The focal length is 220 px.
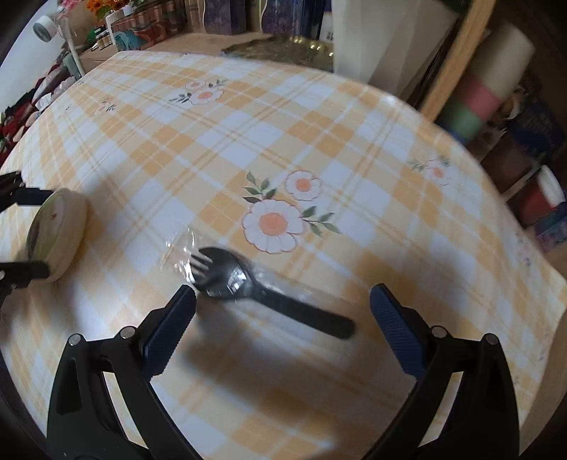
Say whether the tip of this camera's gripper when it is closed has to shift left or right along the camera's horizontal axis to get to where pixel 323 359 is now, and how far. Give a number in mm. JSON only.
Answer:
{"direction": "right", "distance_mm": 22}

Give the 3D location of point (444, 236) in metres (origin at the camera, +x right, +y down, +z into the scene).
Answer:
(0.135, 0.008, 0.147)

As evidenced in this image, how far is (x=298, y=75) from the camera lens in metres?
0.23

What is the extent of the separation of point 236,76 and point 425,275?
288mm

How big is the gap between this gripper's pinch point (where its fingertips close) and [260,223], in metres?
0.04

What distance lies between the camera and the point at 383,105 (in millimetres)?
204

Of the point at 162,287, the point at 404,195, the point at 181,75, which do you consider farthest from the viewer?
the point at 181,75

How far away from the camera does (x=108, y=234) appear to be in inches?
4.93

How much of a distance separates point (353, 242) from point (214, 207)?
0.10 metres

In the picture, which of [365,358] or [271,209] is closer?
[365,358]

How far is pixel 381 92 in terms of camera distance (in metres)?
0.21

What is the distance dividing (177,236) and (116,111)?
219mm

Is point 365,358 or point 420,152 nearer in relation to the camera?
point 365,358

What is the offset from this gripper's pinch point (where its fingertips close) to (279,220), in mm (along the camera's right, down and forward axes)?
(-4, -40, 12)

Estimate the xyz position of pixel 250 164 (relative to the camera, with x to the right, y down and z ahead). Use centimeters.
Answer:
(-2.6, -4.7, 15.9)

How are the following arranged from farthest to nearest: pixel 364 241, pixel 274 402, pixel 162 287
pixel 364 241
pixel 162 287
pixel 274 402

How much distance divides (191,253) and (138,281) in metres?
0.04

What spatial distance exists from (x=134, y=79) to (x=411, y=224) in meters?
0.42

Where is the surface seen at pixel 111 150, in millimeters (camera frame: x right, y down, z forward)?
(-175, -77, 159)

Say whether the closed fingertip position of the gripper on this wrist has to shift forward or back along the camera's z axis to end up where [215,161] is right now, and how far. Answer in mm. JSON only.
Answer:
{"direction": "forward", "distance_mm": 28}

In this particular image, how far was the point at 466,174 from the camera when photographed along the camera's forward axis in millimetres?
178

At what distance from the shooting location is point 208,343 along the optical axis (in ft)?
0.35

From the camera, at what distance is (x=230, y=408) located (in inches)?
3.51

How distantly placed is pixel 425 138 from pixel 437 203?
8.6 centimetres

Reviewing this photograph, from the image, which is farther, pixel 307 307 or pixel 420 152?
pixel 420 152

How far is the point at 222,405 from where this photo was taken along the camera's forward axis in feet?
0.29

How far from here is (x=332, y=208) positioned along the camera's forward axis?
0.487 ft
